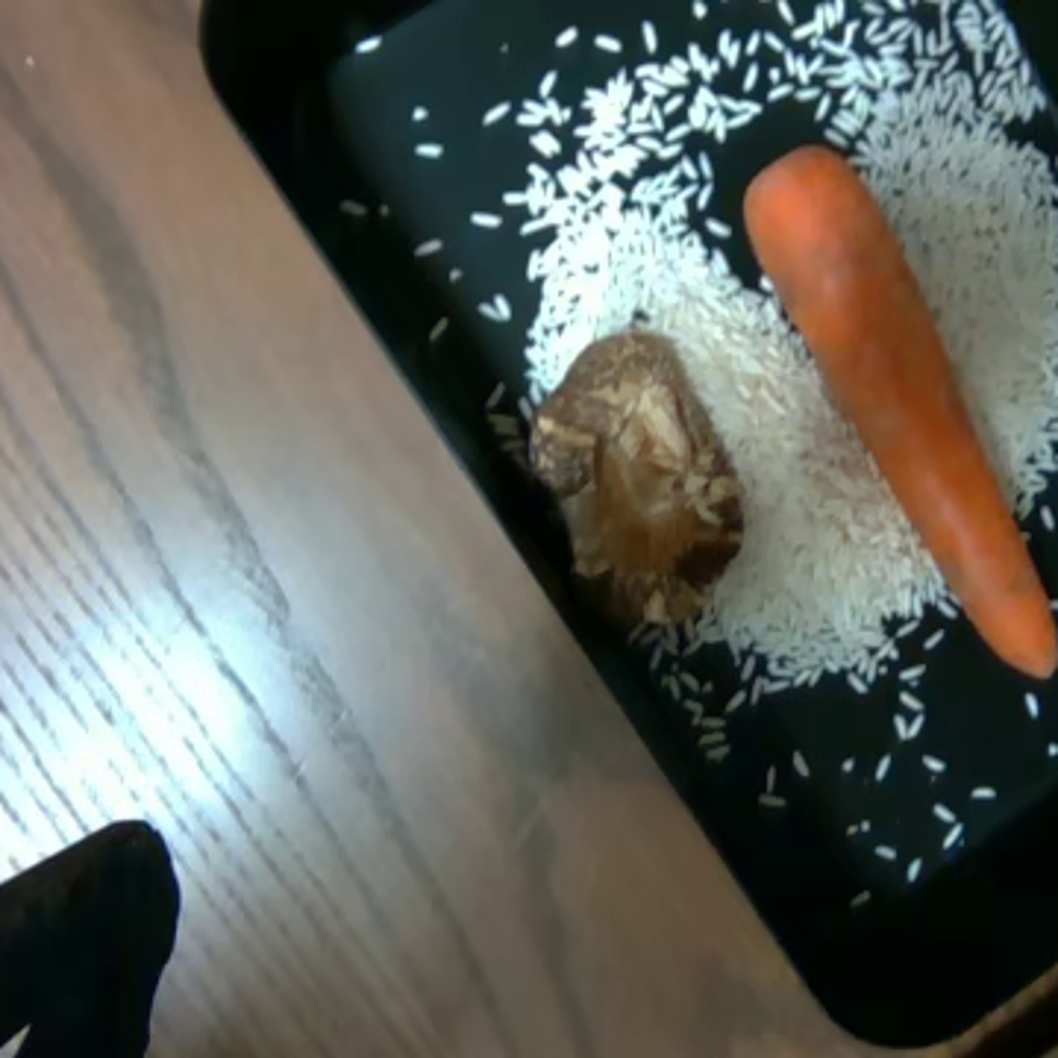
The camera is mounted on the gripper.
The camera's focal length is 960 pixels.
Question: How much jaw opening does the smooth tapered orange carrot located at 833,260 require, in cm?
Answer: 2.5 cm

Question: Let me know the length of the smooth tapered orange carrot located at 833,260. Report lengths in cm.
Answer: 13.7 cm

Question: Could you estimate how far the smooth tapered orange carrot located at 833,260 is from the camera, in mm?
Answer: 210 mm

